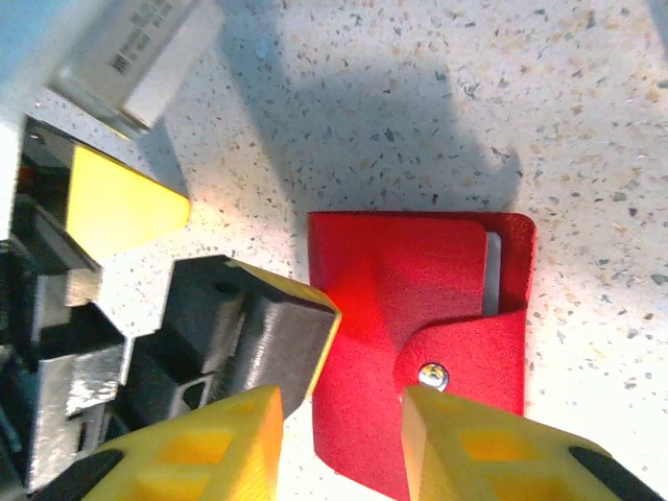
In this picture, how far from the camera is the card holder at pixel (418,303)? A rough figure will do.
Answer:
Around 14 centimetres.
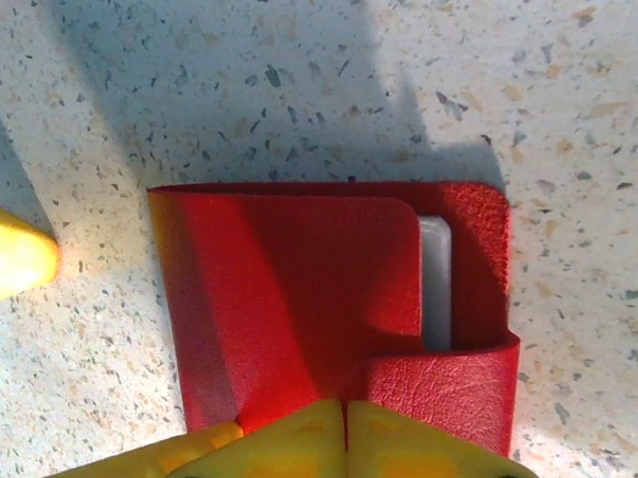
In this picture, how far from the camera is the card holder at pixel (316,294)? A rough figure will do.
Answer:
Around 10 centimetres.
